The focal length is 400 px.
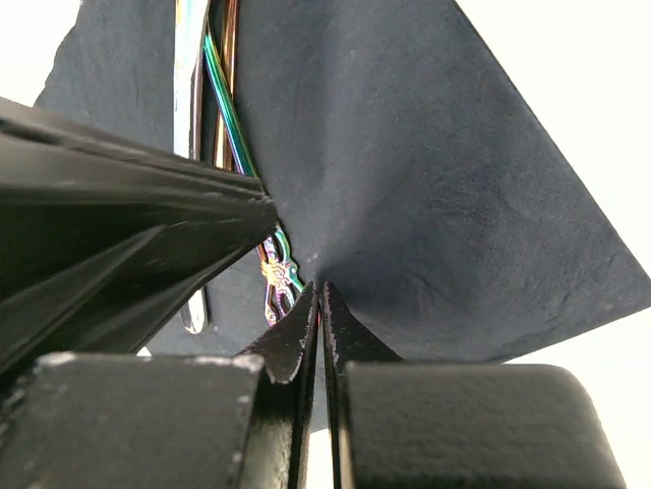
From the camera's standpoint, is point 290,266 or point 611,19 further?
point 290,266

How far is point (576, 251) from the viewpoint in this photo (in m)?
0.110

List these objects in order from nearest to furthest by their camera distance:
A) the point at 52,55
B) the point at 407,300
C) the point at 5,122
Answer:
the point at 5,122, the point at 407,300, the point at 52,55

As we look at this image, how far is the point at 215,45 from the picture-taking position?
0.441 feet

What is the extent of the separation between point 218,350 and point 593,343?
150 mm

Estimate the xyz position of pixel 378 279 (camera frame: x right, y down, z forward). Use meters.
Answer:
(0.018, 0.012, 0.139)

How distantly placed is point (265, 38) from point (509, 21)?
7.2 centimetres

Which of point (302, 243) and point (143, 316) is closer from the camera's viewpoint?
point (143, 316)

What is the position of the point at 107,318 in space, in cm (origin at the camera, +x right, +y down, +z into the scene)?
(-4.9, 1.7, 8.8)

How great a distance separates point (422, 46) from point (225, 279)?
116 millimetres

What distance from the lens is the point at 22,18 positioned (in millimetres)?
173

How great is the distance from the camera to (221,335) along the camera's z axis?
0.183m

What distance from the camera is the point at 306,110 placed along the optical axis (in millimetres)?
130

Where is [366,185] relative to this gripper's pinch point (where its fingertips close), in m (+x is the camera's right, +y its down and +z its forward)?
(0.016, -0.037, -0.020)

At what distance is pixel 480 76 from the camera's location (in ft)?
0.349

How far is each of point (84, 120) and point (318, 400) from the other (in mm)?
159

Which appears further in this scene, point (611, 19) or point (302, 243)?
point (302, 243)

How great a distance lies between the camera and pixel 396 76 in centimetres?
11.5

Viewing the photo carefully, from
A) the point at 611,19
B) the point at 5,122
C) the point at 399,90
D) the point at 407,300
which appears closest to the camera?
the point at 5,122

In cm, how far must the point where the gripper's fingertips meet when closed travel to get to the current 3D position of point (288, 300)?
1.6

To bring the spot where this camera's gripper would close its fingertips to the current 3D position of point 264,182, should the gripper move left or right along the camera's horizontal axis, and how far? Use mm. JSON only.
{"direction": "left", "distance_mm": 20}

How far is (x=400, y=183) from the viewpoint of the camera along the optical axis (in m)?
0.125

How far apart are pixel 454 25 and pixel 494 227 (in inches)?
2.23

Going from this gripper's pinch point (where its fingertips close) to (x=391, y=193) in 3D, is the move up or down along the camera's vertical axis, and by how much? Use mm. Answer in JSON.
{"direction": "up", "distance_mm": 34}

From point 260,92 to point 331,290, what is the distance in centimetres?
7.2

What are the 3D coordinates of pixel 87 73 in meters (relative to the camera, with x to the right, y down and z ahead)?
(-0.101, -0.072, 0.166)

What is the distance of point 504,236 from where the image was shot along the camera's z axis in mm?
117
